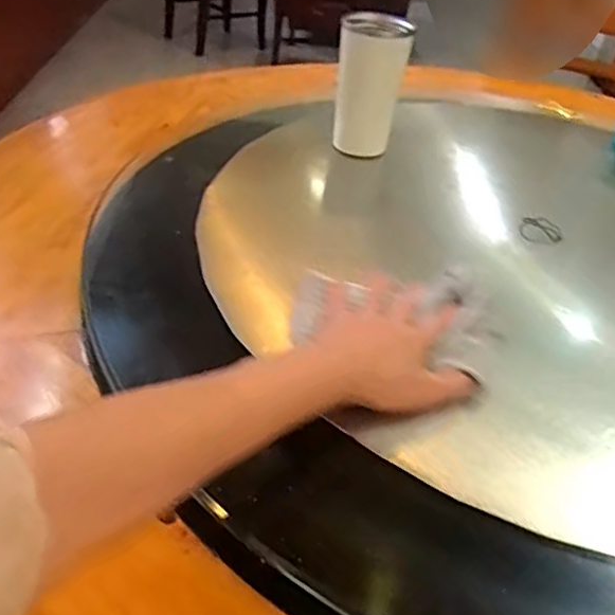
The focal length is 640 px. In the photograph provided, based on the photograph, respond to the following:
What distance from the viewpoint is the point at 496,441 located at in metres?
0.468

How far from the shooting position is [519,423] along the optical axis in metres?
0.488

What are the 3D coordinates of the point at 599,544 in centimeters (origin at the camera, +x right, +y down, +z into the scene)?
(18.9, 15.3, 41.6)

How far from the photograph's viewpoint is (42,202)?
2.393 ft

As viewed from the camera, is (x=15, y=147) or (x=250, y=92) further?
(x=250, y=92)

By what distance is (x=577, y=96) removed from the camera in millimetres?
1270

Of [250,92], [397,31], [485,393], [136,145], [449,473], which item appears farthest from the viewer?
[250,92]

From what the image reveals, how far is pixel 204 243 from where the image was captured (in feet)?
2.363

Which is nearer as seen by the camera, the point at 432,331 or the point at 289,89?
the point at 432,331

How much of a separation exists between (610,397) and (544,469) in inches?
4.86

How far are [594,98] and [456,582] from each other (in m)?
1.155

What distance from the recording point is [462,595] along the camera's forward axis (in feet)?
1.330

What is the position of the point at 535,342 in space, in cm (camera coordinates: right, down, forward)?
(19.9, 3.1, 56.3)

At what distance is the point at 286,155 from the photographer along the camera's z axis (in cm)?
86.0

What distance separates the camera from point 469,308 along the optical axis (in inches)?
21.84

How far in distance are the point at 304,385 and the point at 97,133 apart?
58.7 cm

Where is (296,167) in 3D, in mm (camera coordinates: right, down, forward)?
(-14, -190, 875)

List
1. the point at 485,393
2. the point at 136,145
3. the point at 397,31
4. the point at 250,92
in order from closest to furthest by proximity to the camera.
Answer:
the point at 485,393 < the point at 397,31 < the point at 136,145 < the point at 250,92

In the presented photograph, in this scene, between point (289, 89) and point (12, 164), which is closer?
point (12, 164)

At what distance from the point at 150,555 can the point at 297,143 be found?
600 mm

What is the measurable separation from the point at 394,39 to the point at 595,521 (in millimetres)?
558

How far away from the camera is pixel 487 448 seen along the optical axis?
1.515 feet

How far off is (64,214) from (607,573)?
620 mm
